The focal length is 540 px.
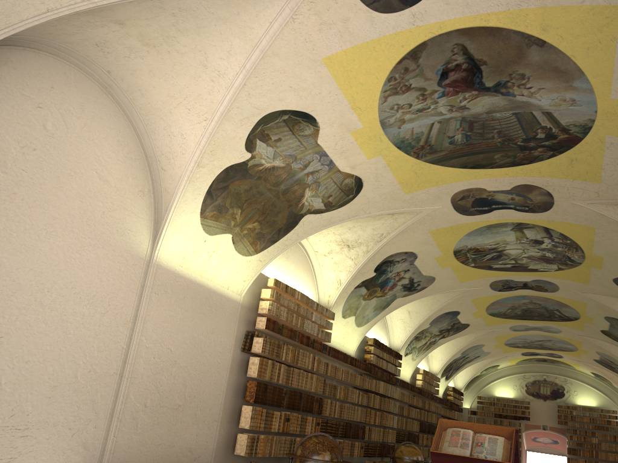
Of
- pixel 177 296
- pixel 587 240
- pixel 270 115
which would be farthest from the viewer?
pixel 587 240

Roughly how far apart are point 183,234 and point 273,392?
184 inches

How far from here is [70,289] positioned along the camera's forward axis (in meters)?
8.42

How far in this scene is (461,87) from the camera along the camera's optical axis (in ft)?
30.8

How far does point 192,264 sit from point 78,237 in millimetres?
2786

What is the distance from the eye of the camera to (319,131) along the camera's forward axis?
10.4 meters

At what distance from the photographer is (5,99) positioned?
7.48 m

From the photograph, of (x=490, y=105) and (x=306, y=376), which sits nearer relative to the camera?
(x=490, y=105)

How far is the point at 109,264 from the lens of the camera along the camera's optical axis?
30.0 ft

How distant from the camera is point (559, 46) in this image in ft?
26.1

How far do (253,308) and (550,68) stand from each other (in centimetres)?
837

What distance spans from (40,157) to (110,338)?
3.19 m

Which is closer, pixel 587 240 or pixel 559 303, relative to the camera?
pixel 587 240

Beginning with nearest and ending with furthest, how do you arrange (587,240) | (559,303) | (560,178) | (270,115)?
(270,115) → (560,178) → (587,240) → (559,303)

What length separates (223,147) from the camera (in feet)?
32.1

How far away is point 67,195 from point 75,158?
0.62 metres

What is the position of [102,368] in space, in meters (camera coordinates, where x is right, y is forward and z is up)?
(-3.46, 8.98, -2.12)

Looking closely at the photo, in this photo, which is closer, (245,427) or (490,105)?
(490,105)

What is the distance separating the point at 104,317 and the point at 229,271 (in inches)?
138

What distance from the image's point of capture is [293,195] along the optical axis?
11841 mm

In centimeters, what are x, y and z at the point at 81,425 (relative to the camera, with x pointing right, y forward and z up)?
(-364, 857, -295)

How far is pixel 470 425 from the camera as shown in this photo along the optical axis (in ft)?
29.9

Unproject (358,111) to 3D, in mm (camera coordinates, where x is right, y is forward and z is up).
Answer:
(923, 10037, 2459)
